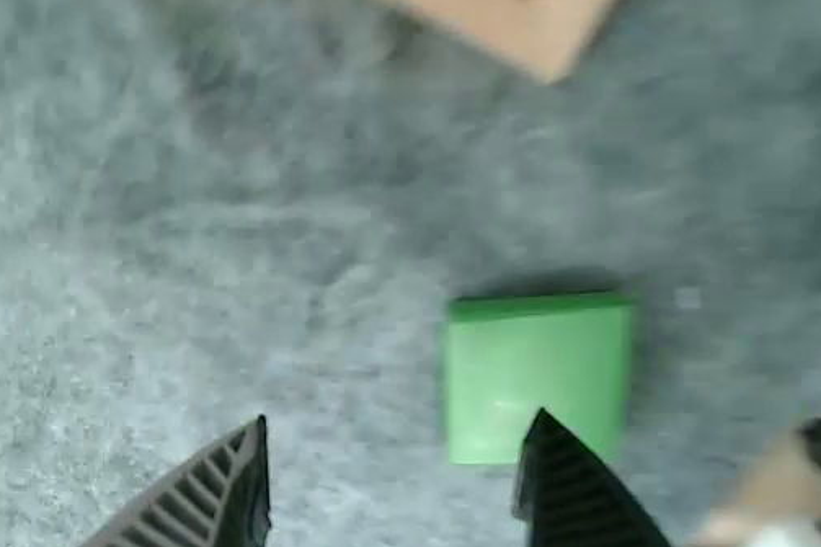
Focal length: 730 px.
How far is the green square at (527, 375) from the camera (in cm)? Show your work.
Actual size ≈ 3.8 cm
Opposite edges: (444, 378), (630, 372)
Apparent size = √((630 - 444)² + (378 - 372)²) = 186 px
Distance = focal length × actual size / apparent size = 730 × 3.8 / 186 = 14.9 cm
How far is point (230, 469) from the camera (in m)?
0.112
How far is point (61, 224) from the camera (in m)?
0.149
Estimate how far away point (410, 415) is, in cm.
16.5
